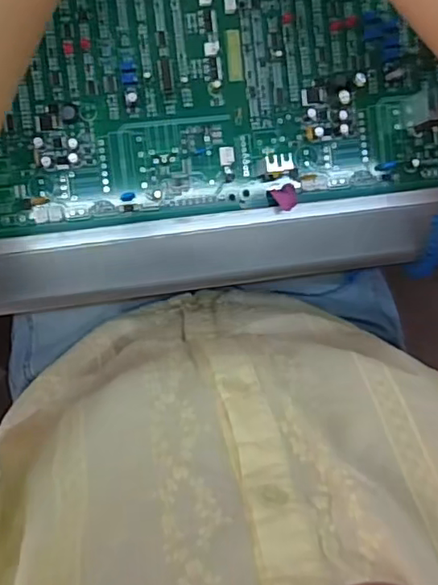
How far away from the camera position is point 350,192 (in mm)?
414

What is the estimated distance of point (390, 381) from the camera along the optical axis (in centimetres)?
31.6

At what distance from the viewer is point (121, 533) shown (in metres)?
0.253

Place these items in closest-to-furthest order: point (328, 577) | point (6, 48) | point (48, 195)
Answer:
point (328, 577) → point (6, 48) → point (48, 195)

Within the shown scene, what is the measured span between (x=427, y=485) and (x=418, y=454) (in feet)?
0.052

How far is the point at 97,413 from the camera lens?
302mm

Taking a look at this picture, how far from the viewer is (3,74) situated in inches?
11.19

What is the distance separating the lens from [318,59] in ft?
1.306

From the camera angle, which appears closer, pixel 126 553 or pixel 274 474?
pixel 126 553

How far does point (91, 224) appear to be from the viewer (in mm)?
390

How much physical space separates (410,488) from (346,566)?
0.049 m

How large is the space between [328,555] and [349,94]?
0.900 ft

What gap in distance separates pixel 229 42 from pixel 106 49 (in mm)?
82

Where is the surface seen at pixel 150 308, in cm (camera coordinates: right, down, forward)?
(-6.0, 1.2, 52.3)

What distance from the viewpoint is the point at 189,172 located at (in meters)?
0.396

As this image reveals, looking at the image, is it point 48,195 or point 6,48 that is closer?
point 6,48

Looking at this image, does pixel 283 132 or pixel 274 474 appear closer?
pixel 274 474

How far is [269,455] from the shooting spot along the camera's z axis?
0.289 metres

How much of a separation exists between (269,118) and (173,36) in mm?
84

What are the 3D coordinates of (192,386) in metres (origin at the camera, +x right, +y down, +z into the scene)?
(-0.014, 0.050, 0.324)

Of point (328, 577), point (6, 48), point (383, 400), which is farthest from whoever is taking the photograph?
point (383, 400)

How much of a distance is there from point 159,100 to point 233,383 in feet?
0.640

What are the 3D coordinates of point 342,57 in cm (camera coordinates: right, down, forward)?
(8.5, -16.3, 40.0)
